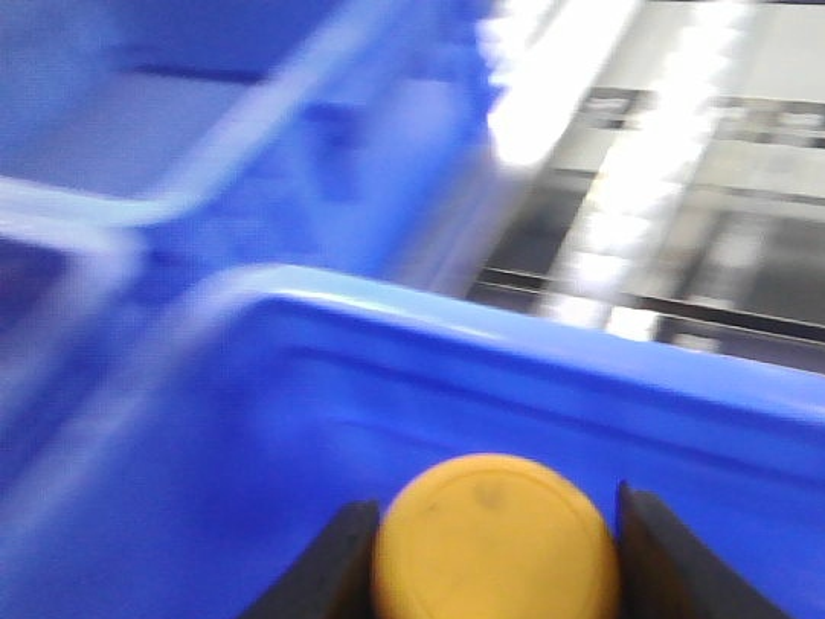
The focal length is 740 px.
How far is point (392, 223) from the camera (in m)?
0.452
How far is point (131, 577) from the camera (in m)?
0.242
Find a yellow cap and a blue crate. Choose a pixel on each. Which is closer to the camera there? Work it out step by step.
Yellow cap: pixel (496, 580), depth ≈ 10.0 cm
Blue crate: pixel (293, 392), depth ≈ 29.0 cm
Depths: 10.0 < 29.0
Closer to the camera: yellow cap
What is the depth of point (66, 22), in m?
0.634
